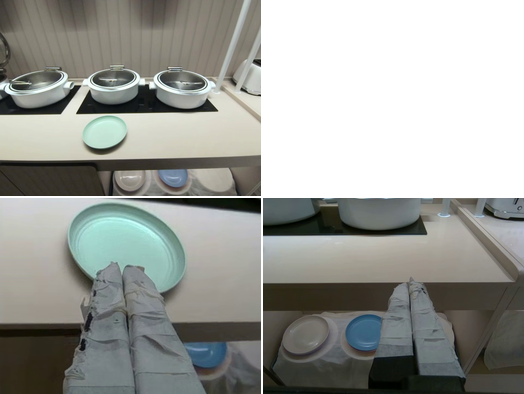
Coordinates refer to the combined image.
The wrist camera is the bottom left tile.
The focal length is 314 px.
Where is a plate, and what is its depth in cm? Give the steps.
Pixel: (124, 233)
Edge pixels: (67, 234), (185, 255)
Size in pixels = sqrt((185 - 67)**2 + (255 - 234)**2) = 120 px
Actual size ~ 19.6 cm
Distance from the camera = focal length * actual size / size in pixels = 314 * 19.6 / 120 = 51.3 cm
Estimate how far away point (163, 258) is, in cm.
52.7
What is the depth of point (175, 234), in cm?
53.5
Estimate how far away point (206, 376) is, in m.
0.899
